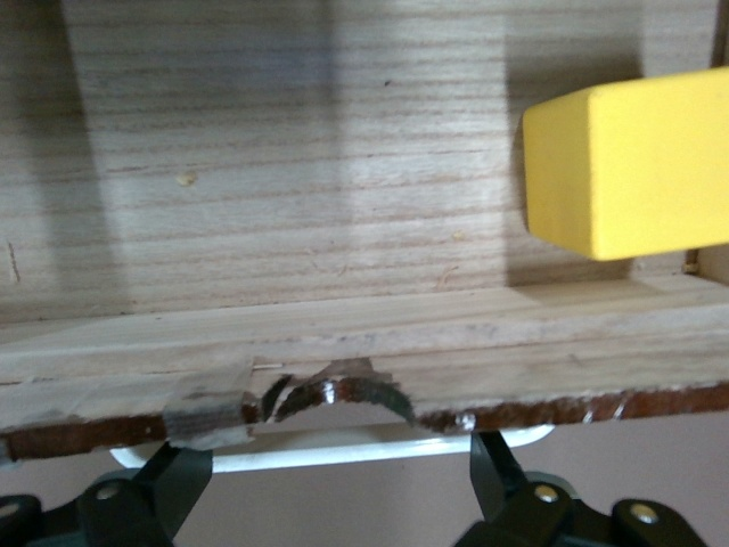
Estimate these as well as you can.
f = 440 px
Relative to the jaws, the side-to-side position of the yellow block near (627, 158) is 8 centimetres right.
